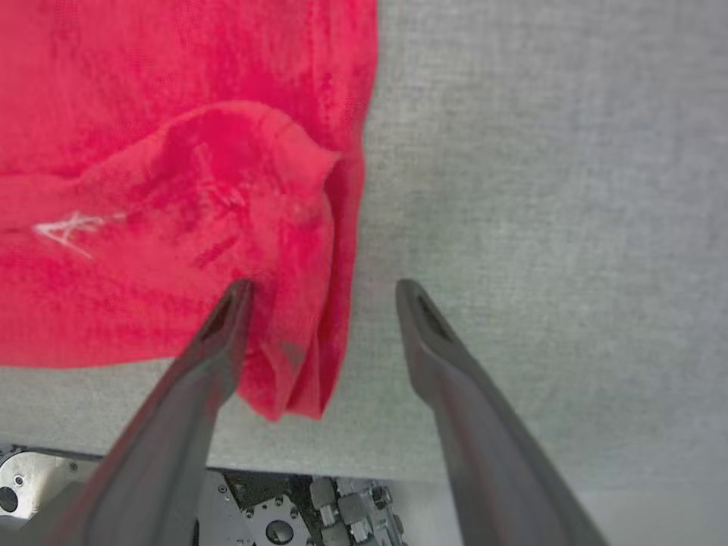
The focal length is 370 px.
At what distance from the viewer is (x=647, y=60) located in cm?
10.8

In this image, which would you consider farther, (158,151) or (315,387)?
(315,387)

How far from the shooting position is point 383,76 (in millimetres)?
101

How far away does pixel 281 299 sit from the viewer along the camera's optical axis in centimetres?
10.5

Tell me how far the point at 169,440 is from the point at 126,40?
0.326 ft

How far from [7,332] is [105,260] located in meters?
0.043

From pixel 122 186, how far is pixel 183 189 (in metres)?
0.016

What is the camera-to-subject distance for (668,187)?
0.377 ft

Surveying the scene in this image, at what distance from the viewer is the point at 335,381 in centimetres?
11.9

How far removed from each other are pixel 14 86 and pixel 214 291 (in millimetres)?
80

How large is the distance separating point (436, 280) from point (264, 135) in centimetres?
6.4

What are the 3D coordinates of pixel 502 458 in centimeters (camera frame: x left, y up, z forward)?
(-2.3, -3.2, 6.6)

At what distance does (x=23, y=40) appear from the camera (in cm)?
8.7

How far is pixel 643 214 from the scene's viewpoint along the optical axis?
0.116 meters

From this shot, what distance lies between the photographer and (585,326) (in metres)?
0.122

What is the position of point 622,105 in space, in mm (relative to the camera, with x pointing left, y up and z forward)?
(-71, 46, 109)

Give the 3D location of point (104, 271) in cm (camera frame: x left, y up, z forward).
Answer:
(7.8, 0.0, 10.3)

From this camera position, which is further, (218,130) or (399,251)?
(399,251)

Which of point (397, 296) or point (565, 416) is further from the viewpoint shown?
point (565, 416)

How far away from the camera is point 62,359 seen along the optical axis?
0.353 ft

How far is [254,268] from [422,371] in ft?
0.175
